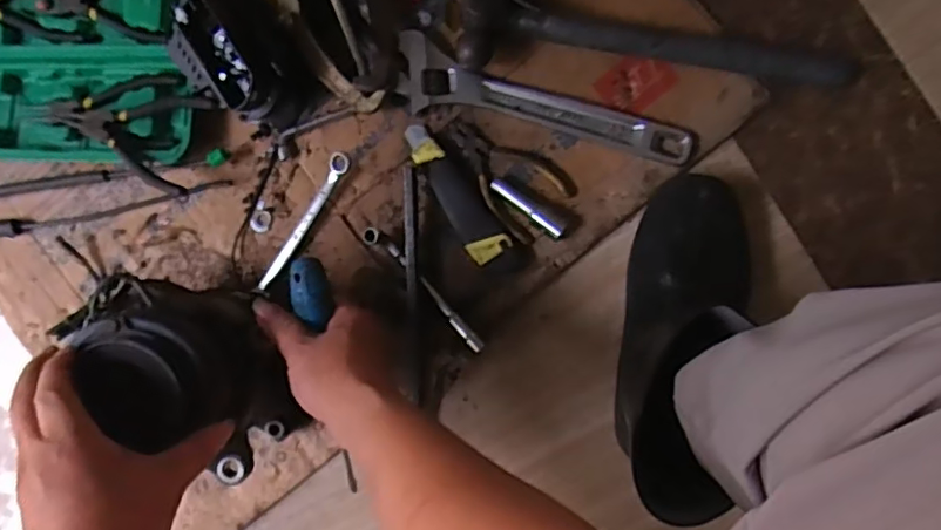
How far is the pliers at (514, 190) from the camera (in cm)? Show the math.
Opposite edges: (451, 126), (575, 225)
Physical span across the view ≈ 14.2 cm
Span in pixels = √((575 − 451)² + (225 − 126)²) = 159 px
Focal length ≈ 670 px
Depth = focal length × physical span / span in pixels = 670 × 14.2 / 159 = 59.8 cm
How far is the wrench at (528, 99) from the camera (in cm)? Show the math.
Opposite edges: (399, 48), (691, 157)
Physical span across the view ≈ 27.8 cm
Span in pixels = √((691 − 399)² + (157 − 48)²) = 312 px
Depth = focal length × physical span / span in pixels = 670 × 27.8 / 312 = 59.7 cm
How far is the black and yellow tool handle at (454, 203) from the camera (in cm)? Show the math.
Opposite edges: (416, 124), (496, 259)
Physical span across the view ≈ 14.2 cm
Span in pixels = √((496 − 416)² + (259 − 124)²) = 157 px
Depth = focal length × physical span / span in pixels = 670 × 14.2 / 157 = 60.6 cm
